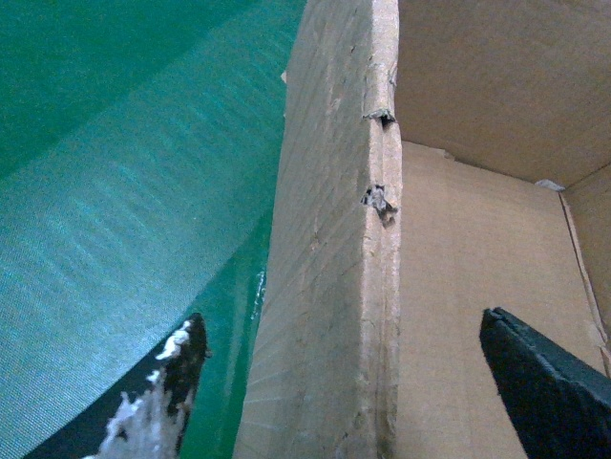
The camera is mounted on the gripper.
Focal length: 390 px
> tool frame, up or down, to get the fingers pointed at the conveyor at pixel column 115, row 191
down
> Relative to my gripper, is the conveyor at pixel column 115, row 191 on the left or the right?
left
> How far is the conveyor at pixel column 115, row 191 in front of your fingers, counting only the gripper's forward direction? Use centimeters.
17.5 cm
